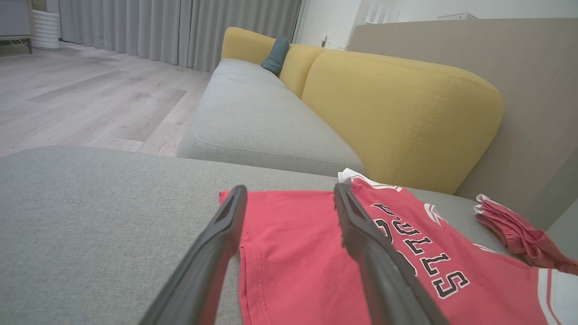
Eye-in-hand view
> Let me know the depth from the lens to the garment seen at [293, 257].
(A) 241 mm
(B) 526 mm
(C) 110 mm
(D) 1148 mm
A
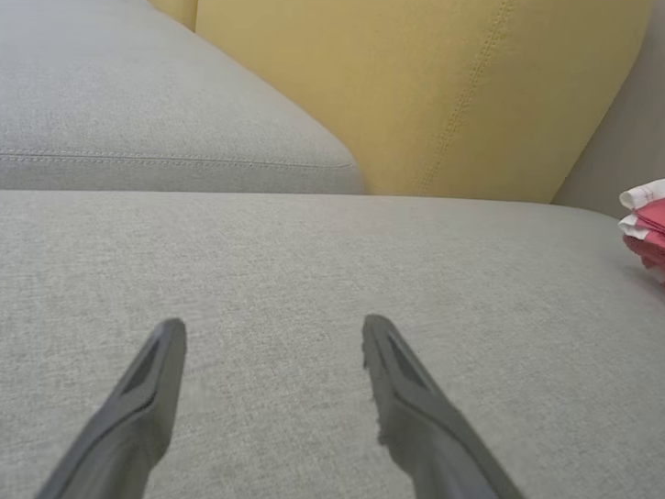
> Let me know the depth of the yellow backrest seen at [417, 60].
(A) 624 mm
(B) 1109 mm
A
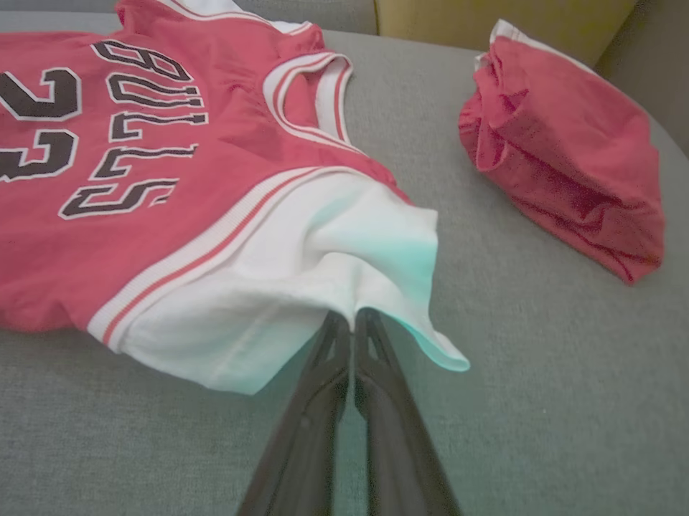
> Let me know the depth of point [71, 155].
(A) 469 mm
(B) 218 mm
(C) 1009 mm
B
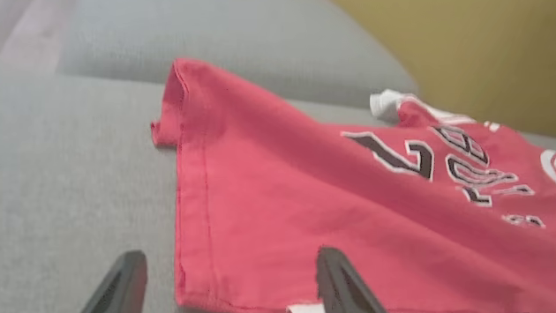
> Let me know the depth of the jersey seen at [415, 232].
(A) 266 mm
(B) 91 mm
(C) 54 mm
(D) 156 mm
A
